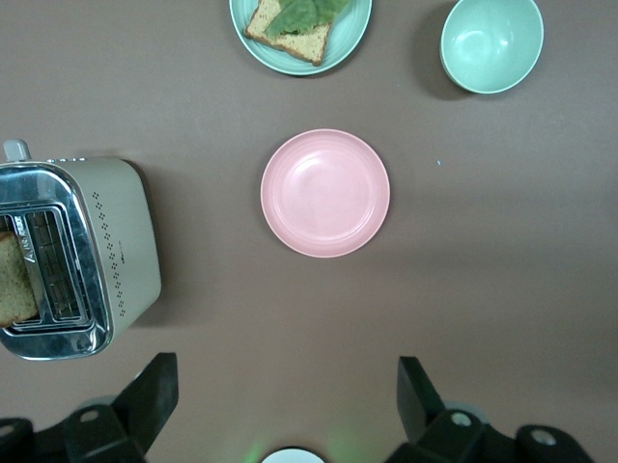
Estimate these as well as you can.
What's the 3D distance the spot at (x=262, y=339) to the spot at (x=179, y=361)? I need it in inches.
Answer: 6.2 inches
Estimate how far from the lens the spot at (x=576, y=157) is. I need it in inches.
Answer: 22.8 inches
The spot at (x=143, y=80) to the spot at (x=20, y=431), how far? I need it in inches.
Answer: 22.7 inches
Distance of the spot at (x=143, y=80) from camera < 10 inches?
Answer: nope
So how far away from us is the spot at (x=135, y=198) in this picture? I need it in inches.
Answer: 22.0 inches
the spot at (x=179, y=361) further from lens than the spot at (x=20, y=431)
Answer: yep
